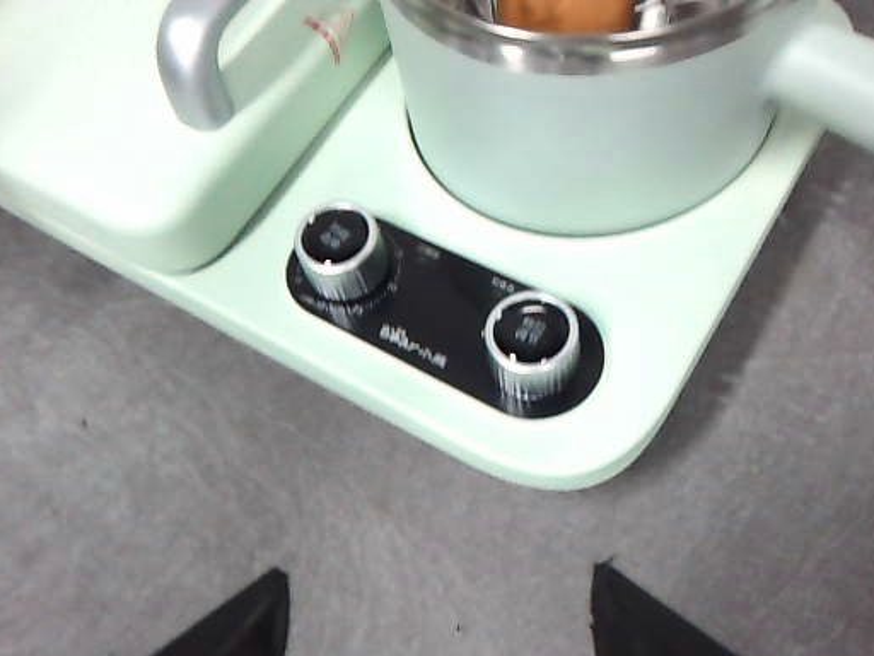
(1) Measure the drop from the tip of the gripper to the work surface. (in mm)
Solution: 186
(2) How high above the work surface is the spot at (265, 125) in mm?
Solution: 84
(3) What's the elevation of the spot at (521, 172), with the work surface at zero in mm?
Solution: 88
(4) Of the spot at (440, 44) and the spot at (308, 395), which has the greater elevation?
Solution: spot at (440, 44)
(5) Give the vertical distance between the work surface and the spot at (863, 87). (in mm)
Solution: 117
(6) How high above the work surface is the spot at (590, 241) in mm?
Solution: 55
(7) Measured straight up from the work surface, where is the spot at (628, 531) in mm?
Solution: 0
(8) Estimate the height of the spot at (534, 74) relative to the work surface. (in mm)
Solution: 134
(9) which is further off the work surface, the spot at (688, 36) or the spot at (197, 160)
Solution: spot at (688, 36)
